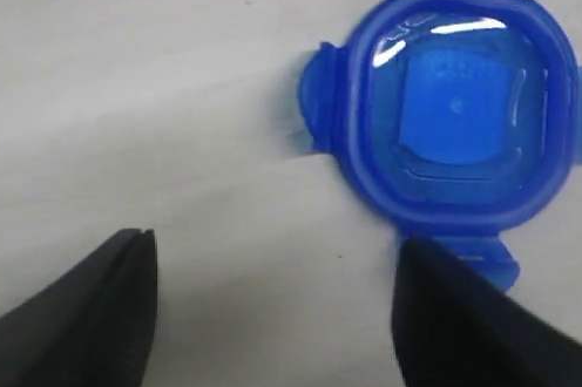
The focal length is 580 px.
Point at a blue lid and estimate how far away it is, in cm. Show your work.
Location: (453, 109)
Edges: (373, 206), (559, 25)
Size in the image = √((559 - 373)² + (206 - 25)²) = 260 px
True size ≈ 9.2 cm
Distance from the camera = focal length · true size / size in the image = 580 · 9.2 / 260 = 20.5 cm
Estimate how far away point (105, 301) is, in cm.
9.5
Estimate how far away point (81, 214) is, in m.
0.175
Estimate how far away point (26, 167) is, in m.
0.172
